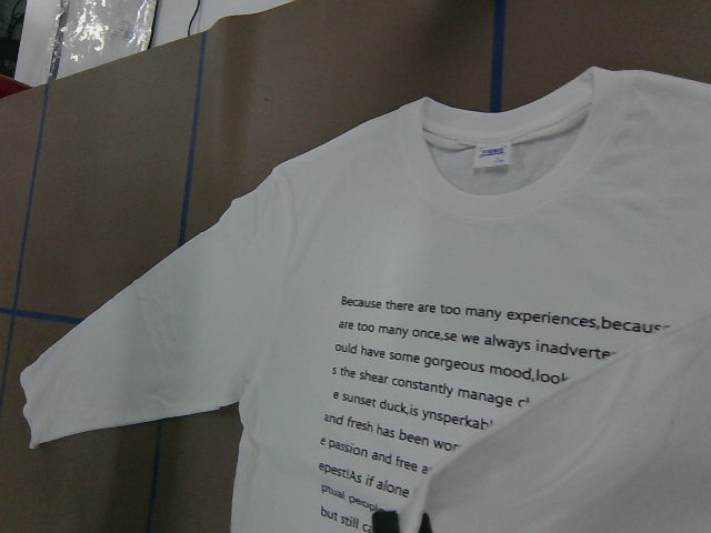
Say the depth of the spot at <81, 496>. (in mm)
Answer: 687 millimetres
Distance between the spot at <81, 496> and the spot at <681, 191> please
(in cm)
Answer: 77.3 centimetres
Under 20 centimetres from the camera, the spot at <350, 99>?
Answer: Nope
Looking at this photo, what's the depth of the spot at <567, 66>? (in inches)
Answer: 16.7 inches
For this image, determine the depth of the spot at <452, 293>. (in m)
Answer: 0.446 metres
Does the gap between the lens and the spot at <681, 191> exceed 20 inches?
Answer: Nope
